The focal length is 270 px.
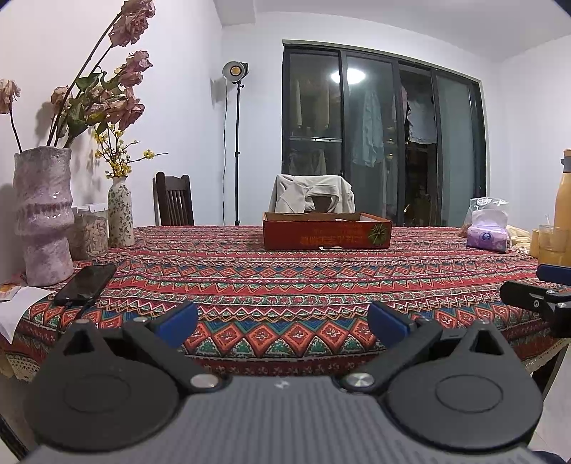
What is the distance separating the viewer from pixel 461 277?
40.6 cm

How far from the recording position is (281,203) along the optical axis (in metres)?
1.607

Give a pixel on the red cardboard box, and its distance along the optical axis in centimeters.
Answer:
[327,232], 62.2 centimeters

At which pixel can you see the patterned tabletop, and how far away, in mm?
(286, 286), 395 mm

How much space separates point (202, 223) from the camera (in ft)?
5.665

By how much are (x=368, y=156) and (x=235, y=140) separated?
1.462m

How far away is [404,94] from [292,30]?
4.713 feet

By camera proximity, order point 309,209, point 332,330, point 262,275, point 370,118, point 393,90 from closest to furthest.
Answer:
point 332,330 → point 262,275 → point 309,209 → point 393,90 → point 370,118

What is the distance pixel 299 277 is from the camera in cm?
43.5

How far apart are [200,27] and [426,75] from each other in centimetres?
229.6

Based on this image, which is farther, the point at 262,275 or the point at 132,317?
the point at 262,275

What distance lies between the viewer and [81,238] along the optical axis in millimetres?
472

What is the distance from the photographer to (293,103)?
229.8 cm

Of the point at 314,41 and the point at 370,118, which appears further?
the point at 370,118

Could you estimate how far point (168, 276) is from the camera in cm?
42.4

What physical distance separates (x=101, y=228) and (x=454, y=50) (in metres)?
3.481

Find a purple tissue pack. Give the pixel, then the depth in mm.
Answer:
[487, 236], 602 mm

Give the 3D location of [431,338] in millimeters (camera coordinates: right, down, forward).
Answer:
(51, 35, 77)

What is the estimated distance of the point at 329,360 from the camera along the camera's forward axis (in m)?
0.237

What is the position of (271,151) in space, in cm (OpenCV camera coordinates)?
(-10.4, -72.3, 215.1)
